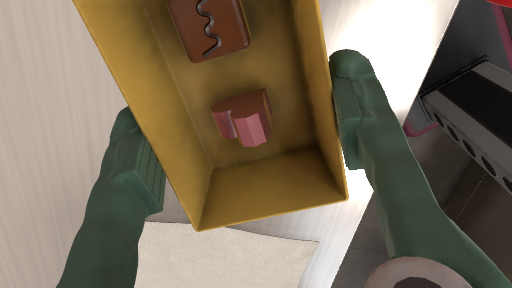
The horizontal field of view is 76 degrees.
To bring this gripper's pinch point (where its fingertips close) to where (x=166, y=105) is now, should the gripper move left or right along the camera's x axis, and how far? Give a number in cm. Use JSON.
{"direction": "left", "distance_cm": 3.2}

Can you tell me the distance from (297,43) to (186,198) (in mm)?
81

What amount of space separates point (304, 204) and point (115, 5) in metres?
0.106

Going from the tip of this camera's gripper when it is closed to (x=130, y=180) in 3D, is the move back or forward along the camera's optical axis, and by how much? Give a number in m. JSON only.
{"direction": "back", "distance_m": 0.029}

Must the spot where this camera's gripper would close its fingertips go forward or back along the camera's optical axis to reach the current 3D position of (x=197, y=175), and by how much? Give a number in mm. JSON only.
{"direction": "forward", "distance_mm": 20}

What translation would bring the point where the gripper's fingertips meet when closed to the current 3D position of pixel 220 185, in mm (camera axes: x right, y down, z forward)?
(-12, 35, 29)

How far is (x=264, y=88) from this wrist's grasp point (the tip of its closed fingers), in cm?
1.9

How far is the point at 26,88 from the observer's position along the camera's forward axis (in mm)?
312

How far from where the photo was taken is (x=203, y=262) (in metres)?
0.450

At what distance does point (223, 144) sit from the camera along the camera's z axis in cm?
16.7

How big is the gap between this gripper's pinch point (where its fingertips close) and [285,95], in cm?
2.8

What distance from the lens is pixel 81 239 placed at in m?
0.087

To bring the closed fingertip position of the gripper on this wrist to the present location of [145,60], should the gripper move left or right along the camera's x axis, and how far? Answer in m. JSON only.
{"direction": "left", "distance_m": 0.037}

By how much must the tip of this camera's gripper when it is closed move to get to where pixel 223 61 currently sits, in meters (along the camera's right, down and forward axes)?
(-0.009, -0.023, 0.008)

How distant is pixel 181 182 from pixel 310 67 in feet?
0.234

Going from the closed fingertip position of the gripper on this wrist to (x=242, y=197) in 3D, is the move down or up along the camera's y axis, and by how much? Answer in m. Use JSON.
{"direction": "down", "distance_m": 0.039}

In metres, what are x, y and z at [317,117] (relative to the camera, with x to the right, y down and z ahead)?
(0.027, -0.012, 0.144)

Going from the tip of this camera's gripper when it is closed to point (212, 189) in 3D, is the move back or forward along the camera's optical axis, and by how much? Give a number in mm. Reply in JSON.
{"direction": "forward", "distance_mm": 28}

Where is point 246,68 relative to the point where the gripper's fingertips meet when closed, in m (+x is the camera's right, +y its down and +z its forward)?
(0.001, -0.020, 0.010)

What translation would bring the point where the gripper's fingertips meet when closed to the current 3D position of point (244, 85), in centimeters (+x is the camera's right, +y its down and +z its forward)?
(0.0, -1.3, 1.5)
